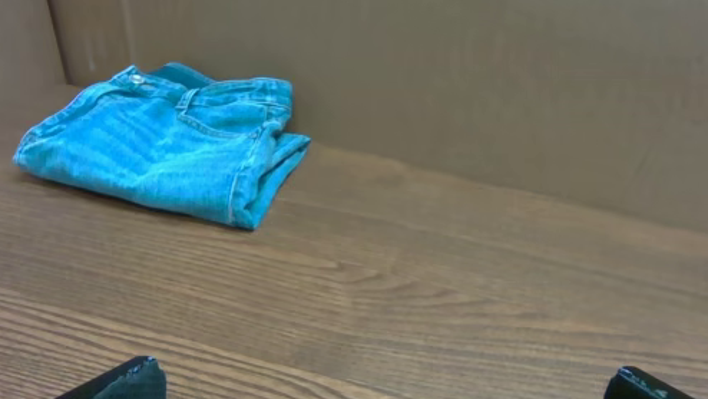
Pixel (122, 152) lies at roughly 467 mm from the camera.
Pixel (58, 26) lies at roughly 670 mm from the camera.
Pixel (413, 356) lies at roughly 324 mm from the camera.
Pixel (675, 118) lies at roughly 518 mm from the camera.
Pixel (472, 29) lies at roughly 530 mm from the camera.
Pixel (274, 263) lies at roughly 399 mm from the camera.
